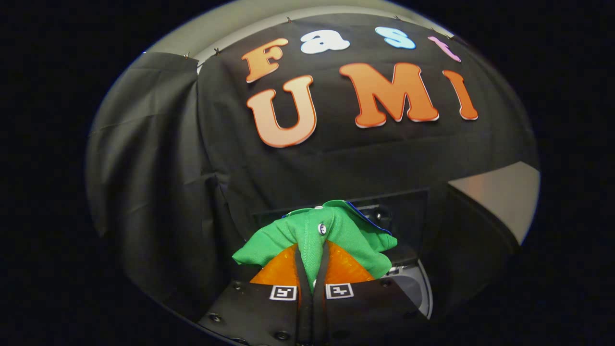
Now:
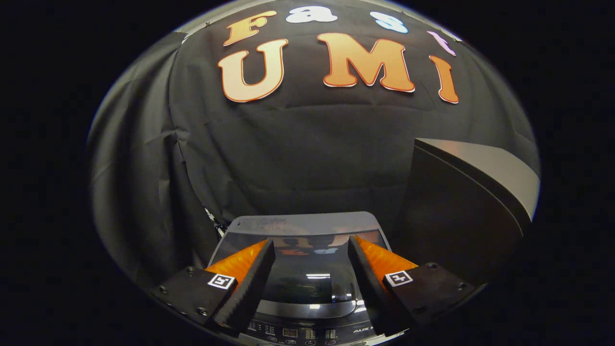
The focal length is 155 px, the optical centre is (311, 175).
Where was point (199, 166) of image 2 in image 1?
[242, 207]
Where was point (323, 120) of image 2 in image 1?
[361, 162]
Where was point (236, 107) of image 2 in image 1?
[274, 151]
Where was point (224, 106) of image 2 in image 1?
[261, 150]
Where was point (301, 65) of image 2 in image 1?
[330, 105]
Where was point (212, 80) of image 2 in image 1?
[243, 120]
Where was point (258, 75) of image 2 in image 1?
[291, 117]
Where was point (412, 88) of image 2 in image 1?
[436, 115]
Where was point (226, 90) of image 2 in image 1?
[262, 134]
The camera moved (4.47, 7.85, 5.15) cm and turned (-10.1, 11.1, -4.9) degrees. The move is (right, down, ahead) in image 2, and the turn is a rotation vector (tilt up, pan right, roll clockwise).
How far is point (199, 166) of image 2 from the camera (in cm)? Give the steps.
Same point in image 1: (242, 207)
Lens distortion: too large to triangulate
Estimated depth ≈ 60.3 cm
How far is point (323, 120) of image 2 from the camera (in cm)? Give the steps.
Same point in image 1: (361, 162)
Lens distortion: too large to triangulate
Estimated depth ≈ 52.5 cm
